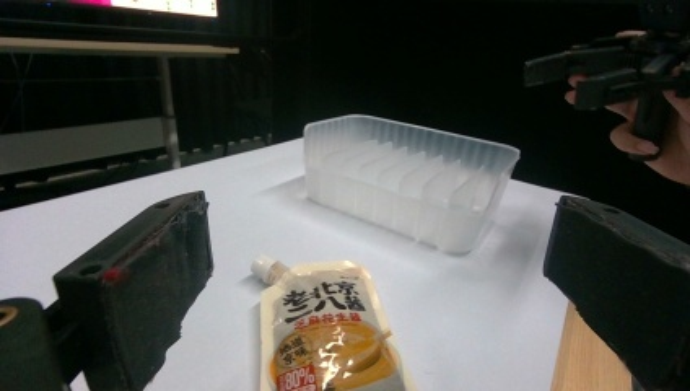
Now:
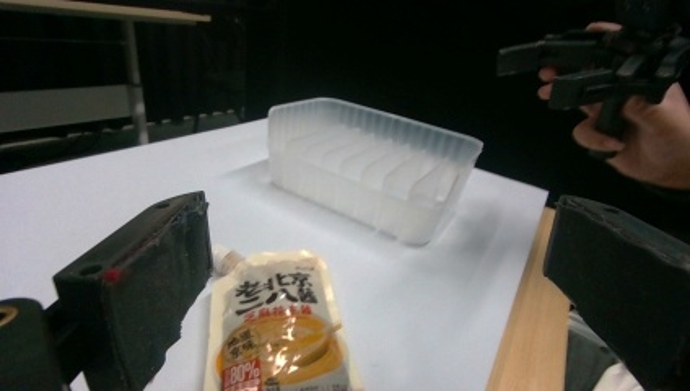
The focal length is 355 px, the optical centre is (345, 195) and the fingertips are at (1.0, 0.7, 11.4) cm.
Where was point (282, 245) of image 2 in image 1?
[323, 256]
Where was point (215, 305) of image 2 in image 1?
[265, 313]
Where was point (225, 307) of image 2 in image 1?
[274, 315]
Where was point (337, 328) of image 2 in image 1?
[387, 335]
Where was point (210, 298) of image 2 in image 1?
[259, 307]
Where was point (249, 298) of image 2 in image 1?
[297, 307]
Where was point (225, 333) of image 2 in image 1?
[276, 340]
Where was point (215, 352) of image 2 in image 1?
[268, 359]
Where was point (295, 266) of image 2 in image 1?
[339, 275]
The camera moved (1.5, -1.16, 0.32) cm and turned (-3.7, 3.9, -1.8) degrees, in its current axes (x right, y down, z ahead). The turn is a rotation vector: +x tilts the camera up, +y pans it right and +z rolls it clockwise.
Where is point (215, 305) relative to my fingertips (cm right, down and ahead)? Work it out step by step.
Same point in image 1: (265, 313)
Lens distortion: small
Without the rotation = (265, 313) rotated by (3.7, -3.9, 1.8) degrees = (238, 287)
Parallax in x = 238 - 215 = 23 px
Pixels from centre = 238 - 345 = -107 px
Depth = (focal length * move right - pixels from centre * move ahead) / parallax = (355 * 1.5 - (-107) * 0.32) / 23 = (532.5 - (-34.24)) / 23 = 566.74 / 23 = 24.6 cm
Right of the camera = (x - centre x) * depth / focal length = (215 - 345) * 24.6 / 355 = -9.0 cm
Down from the camera = (y - centre y) * depth / focal length = (305 - 195) * 24.6 / 355 = 7.6 cm
From the fingertips = (right, down, depth) - fingertips = (-9.0, 7.6, 24.6) - (1.0, 0.7, 11.4) = (-10.0, 6.9, 13.2) cm
Between the fingers? no
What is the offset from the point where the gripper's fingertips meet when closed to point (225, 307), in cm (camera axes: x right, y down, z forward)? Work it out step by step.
Same point in image 1: (274, 315)
Lens distortion: small
Without the rotation = (274, 315) rotated by (3.7, -3.9, 1.8) degrees = (247, 289)
Parallax in x = 247 - 225 = 22 px
Pixels from centre = 247 - 345 = -98 px
Depth = (focal length * move right - pixels from centre * move ahead) / parallax = (355 * 1.5 - (-98) * 0.32) / 22 = (532.5 - (-31.36)) / 22 = 563.86 / 22 = 25.6 cm
Right of the camera = (x - centre x) * depth / focal length = (225 - 345) * 25.6 / 355 = -8.7 cm
Down from the camera = (y - centre y) * depth / focal length = (307 - 195) * 25.6 / 355 = 8.1 cm
From the fingertips = (right, down, depth) - fingertips = (-8.7, 8.1, 25.6) - (1.0, 0.7, 11.4) = (-9.7, 7.4, 14.2) cm
Between the fingers? no
